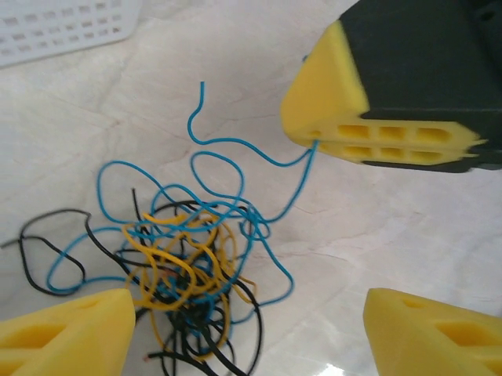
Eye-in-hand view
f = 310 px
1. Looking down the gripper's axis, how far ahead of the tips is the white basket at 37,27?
about 15.0 cm
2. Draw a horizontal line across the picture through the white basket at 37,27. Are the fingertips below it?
yes
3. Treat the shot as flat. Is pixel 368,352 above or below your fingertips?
below
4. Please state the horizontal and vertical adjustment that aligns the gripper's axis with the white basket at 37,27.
13.2 cm left; 7.9 cm up
